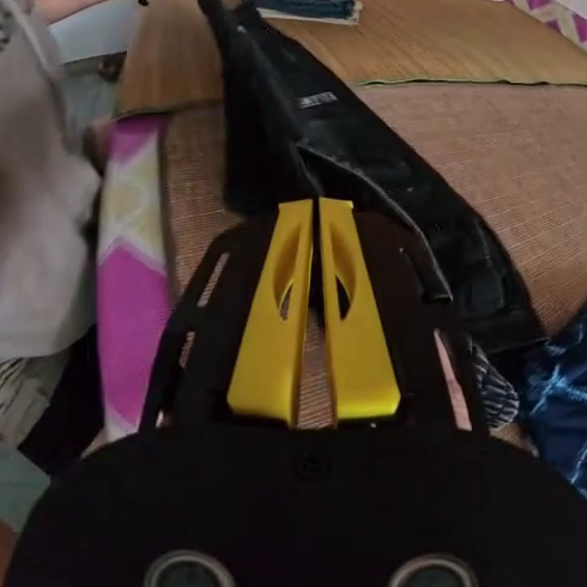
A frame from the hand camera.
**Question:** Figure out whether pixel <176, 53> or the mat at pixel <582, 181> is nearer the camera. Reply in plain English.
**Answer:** Measured from the camera, the closer of the mat at pixel <582, 181> and pixel <176, 53> is the mat at pixel <582, 181>.

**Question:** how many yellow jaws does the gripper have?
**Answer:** it has two yellow jaws.

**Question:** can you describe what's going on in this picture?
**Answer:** a black gripper with yellow jaws is reaching toward a dark piece of clothing lying on a brown woven surface. there's more fabric around it, including a blue patterned piece at the right and a pink, white and yellowish strip on the left. part of a person in light clothing seems to be at the left edge.

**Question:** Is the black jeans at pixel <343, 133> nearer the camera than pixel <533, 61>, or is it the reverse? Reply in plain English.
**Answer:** Of the black jeans at pixel <343, 133> and pixel <533, 61>, the lower depth value goes to the black jeans at pixel <343, 133>.

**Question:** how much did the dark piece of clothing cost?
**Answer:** there's no way to tell its price from the photo.

